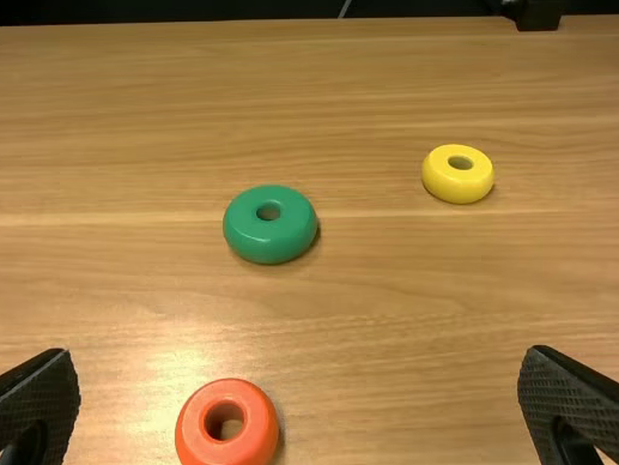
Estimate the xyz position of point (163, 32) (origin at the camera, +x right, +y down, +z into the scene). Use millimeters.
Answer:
(-173, -235, 536)

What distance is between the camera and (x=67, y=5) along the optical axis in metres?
0.581

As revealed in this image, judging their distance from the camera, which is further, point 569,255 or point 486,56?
point 486,56

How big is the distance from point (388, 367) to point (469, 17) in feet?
1.600

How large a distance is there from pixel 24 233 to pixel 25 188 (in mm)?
50

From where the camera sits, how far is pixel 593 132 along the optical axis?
385 millimetres

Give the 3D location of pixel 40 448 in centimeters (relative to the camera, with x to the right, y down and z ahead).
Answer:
(-4.1, 3.3, 7.0)

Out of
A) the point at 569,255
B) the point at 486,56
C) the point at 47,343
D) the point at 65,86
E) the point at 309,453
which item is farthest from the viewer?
the point at 486,56

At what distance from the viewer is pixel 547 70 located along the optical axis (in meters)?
0.465

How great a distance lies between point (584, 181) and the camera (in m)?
0.339

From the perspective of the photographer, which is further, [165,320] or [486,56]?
[486,56]

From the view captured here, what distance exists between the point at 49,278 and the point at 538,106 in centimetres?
40.8

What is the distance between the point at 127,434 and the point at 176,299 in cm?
7.6

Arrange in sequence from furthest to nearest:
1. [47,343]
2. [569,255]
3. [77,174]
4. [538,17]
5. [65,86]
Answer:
[538,17]
[65,86]
[77,174]
[569,255]
[47,343]

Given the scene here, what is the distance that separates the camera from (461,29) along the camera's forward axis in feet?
1.769

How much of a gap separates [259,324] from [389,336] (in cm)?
6.9

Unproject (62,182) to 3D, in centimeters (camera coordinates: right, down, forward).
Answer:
(-18.2, -3.7, 33.6)

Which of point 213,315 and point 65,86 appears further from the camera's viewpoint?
point 65,86

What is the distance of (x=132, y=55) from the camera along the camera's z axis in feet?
1.616

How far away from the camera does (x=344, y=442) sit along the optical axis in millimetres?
208

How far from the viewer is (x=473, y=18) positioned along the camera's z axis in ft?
1.836

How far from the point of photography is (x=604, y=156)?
0.361 meters

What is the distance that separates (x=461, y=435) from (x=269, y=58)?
1.323 feet
